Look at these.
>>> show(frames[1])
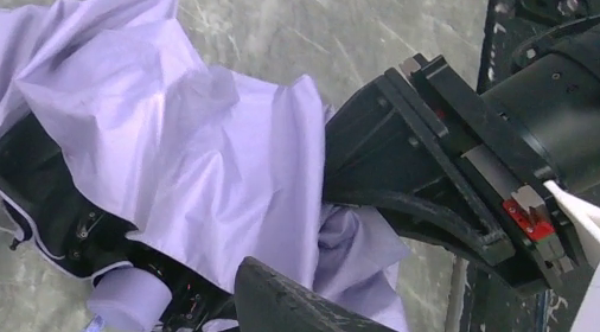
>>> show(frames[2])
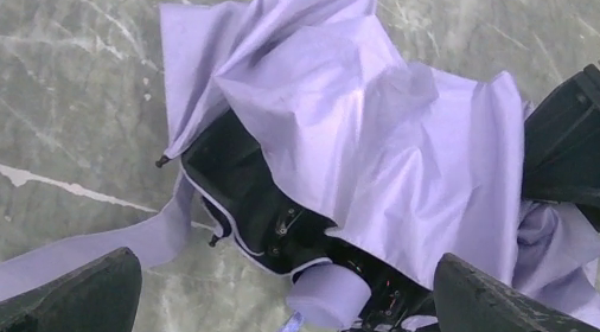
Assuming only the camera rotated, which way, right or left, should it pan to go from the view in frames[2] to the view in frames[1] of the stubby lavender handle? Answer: right
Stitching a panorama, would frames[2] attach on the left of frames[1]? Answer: yes
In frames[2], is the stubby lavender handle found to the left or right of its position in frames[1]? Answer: right
